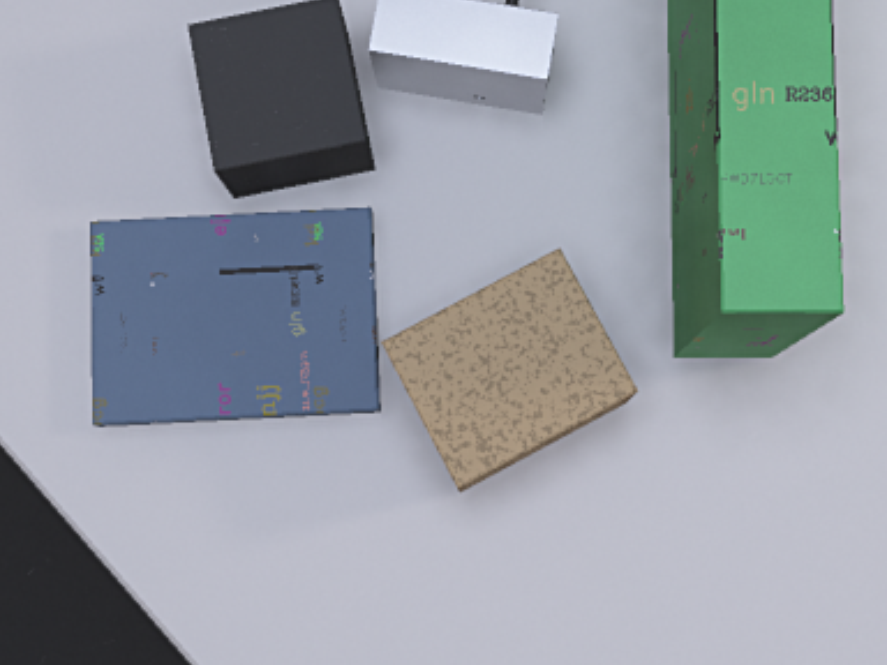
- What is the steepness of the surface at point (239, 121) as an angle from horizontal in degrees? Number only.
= 0
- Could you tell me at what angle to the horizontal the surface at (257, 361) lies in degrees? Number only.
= 0
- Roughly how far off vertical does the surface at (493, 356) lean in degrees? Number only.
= 90
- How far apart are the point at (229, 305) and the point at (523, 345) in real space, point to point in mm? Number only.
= 113
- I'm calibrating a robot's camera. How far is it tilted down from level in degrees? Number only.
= 84
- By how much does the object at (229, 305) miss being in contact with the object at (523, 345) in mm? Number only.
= 4
